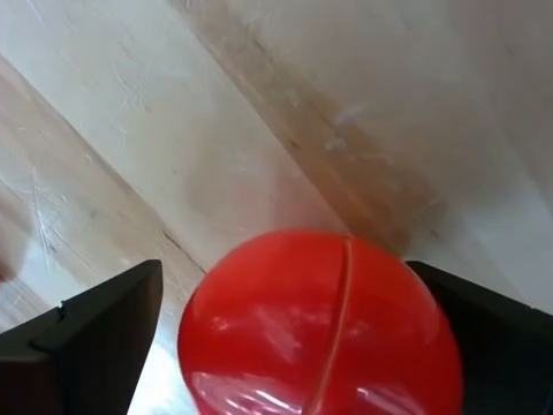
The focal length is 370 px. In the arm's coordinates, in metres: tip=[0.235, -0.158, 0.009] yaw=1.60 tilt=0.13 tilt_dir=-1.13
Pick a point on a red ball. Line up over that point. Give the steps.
Red ball: at (313, 336)
Spot straight below the gripper: (284, 276)
Offset right in the image ≈ 0.007 m
Offset up in the image ≈ 0.013 m (as if seen from straight overhead; perspective puts the point's pixel below the landing spot)
Image right, in the arm's axes = (cos(yaw), sin(yaw)) = (cos(1.60), sin(1.60)) = (-0.029, 1.000)
Image up, in the arm's axes = (-sin(yaw), cos(yaw)) = (-1.000, -0.029)
Move = offset right × image right + offset up × image up = 0.007 × (-0.029, 1.000) + 0.013 × (-1.000, -0.029) = (-0.013, 0.007) m
Target = tip + move = (0.235, -0.158) + (-0.013, 0.007) = (0.222, -0.151) m
Distance to move = √((-0.013)² + 0.007²) = 0.015 m
Lined up already (within 0.02 m)? 0.015 < 0.02, so yes
